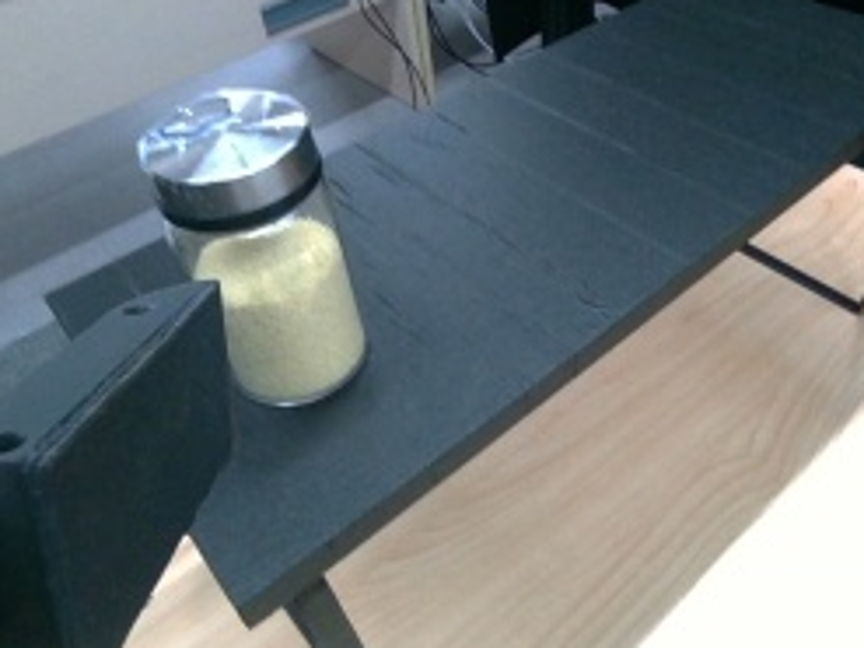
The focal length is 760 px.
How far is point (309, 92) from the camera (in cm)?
202.6
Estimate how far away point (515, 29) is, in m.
1.827
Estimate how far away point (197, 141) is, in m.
0.211
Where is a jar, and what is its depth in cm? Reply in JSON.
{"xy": [250, 246], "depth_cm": 21.4}
